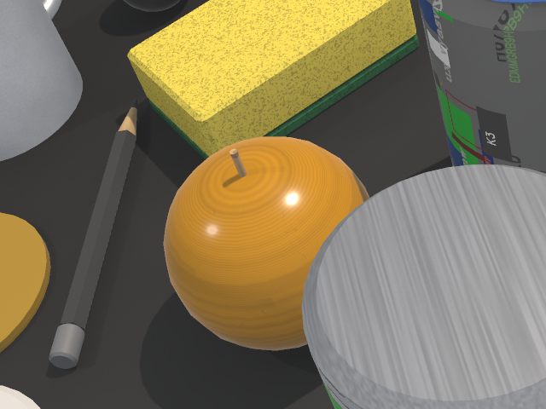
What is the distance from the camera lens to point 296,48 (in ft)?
1.325

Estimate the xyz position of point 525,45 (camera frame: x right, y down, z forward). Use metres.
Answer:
(0.068, -0.043, 0.269)

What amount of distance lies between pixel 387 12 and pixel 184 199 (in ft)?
0.480

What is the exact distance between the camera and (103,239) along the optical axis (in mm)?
398

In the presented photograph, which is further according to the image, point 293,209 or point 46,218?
point 46,218

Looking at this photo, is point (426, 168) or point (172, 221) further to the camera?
point (426, 168)

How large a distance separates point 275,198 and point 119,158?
141 mm

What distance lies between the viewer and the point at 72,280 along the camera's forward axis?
0.383 m

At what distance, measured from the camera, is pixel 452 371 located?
178 mm

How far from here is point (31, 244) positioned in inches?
16.24

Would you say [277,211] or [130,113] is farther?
[130,113]

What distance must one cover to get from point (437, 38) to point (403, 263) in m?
0.116

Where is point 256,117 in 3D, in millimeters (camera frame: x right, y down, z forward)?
(-7, -36, 405)

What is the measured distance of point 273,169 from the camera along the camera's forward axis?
1.019 feet

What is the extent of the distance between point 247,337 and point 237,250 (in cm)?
3.2

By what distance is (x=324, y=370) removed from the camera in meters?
0.190

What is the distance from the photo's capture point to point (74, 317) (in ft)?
1.212
